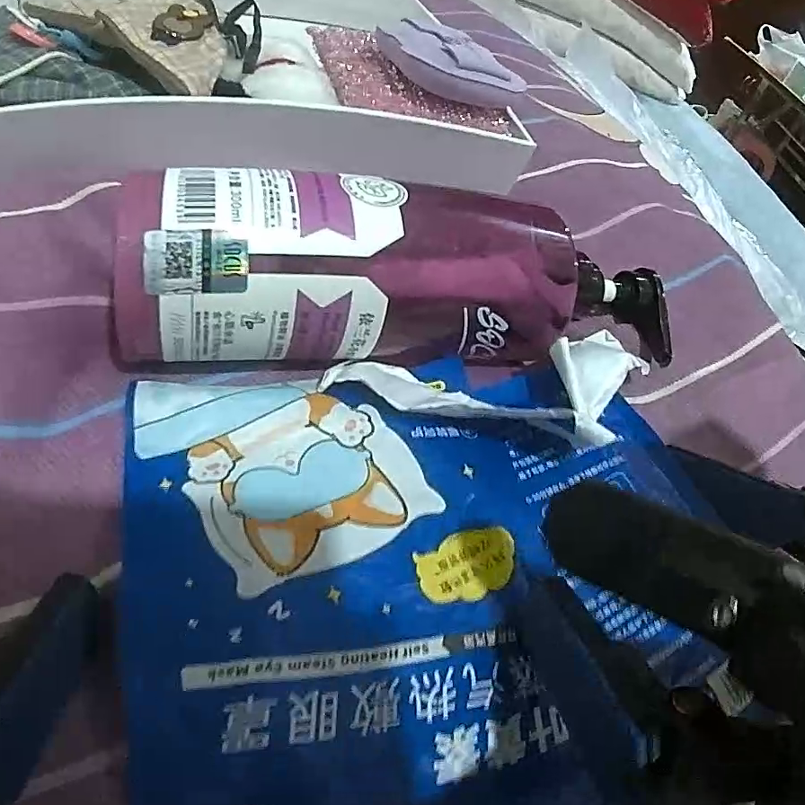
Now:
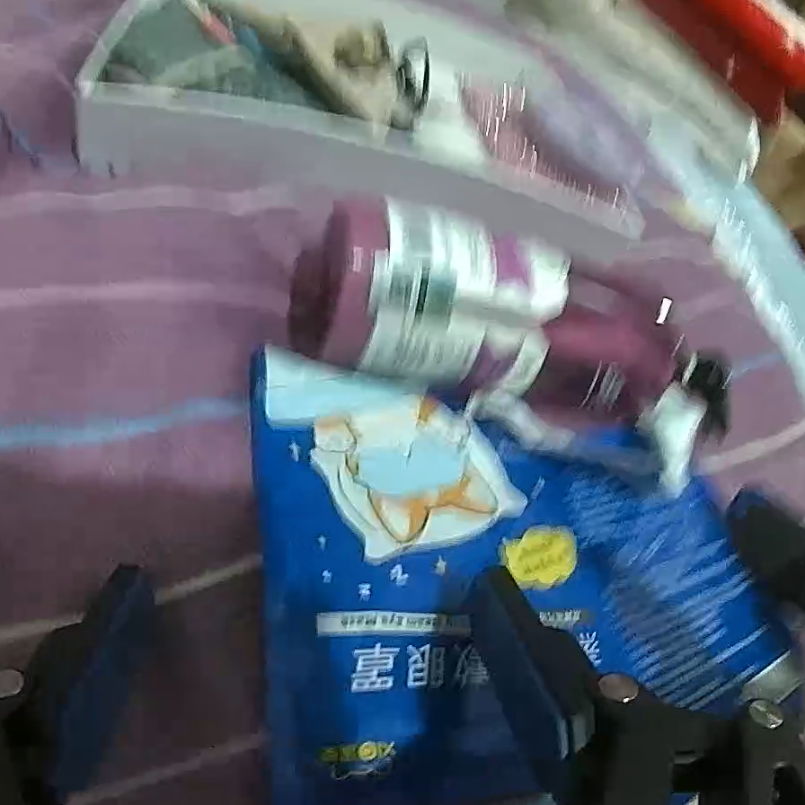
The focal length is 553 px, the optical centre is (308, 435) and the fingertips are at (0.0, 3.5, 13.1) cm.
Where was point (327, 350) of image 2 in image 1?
[126, 346]
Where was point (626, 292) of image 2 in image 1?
[491, 209]
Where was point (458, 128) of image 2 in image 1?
[302, 82]
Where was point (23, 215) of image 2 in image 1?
out of view
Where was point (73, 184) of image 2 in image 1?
out of view
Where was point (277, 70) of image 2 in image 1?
[96, 64]
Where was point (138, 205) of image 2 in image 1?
out of view
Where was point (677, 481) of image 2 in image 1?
[596, 418]
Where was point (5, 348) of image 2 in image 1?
out of view
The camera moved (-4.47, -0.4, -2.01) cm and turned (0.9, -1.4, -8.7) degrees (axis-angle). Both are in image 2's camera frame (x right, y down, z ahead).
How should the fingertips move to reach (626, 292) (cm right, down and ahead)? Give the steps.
Match in image 1: (491, 209)
Lens distortion: too large to triangulate
Depth by eye ≈ 16.8 cm
Right of the camera ≈ 11.3 cm
Down from the camera ≈ -5.1 cm
Offset = (right, down, depth) - fingertips = (11.3, -5.1, 16.8) - (0.0, 3.5, 13.1) = (11.3, -8.6, 3.7) cm
Between the fingers? no
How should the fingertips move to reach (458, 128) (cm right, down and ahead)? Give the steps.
Match in image 1: (302, 82)
Lens distortion: too large to triangulate
Depth by eye ≈ 21.8 cm
Right of the camera ≈ 6.8 cm
Down from the camera ≈ -14.1 cm
Offset = (right, down, depth) - fingertips = (6.8, -14.1, 21.8) - (0.0, 3.5, 13.1) = (6.8, -17.6, 8.7) cm
Between the fingers? no
